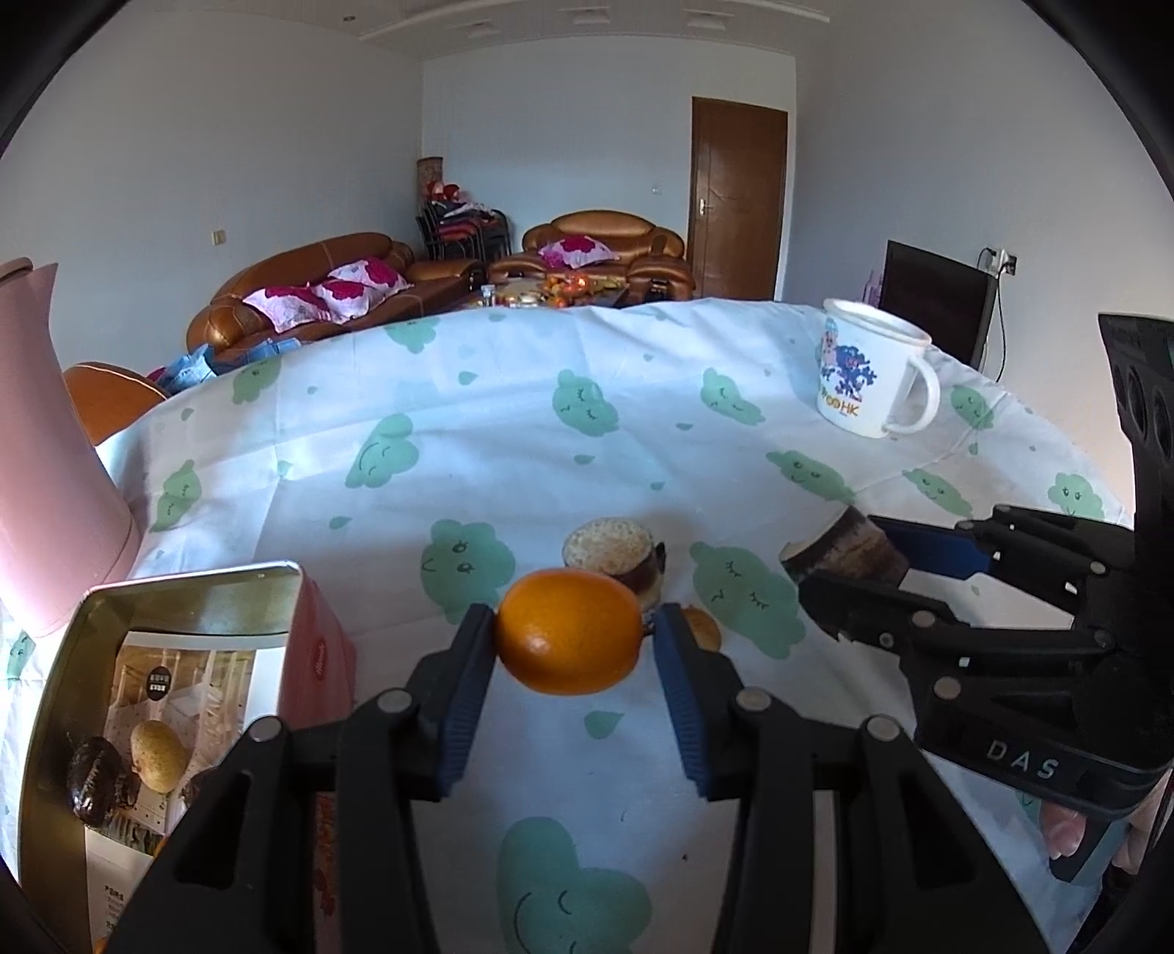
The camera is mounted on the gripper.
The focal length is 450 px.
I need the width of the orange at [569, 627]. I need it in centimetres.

3.7 cm

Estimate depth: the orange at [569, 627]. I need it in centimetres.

10.5 cm

